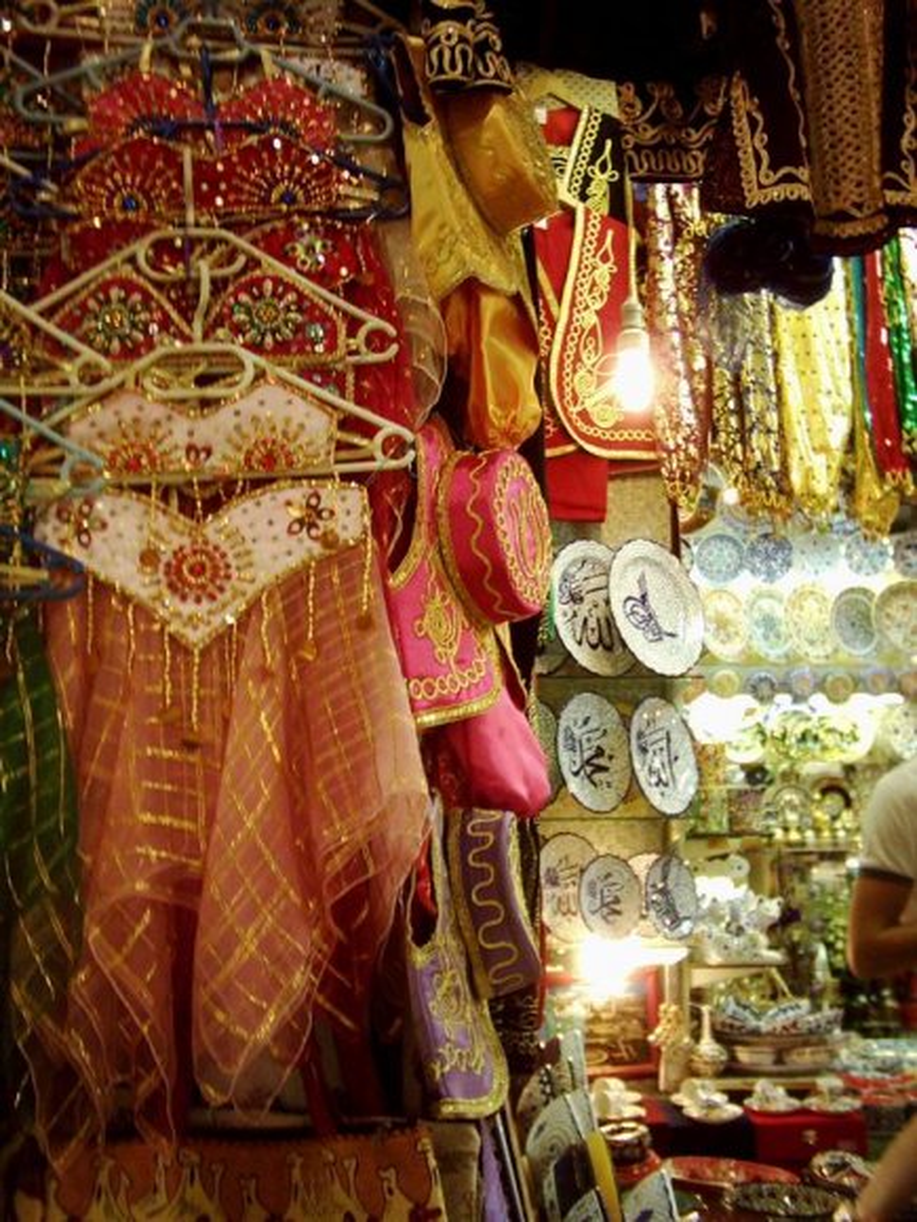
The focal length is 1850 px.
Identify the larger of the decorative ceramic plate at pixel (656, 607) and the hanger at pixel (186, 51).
the hanger
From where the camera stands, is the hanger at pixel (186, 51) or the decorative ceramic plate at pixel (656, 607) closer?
the hanger
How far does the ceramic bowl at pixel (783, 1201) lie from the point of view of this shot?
268 cm
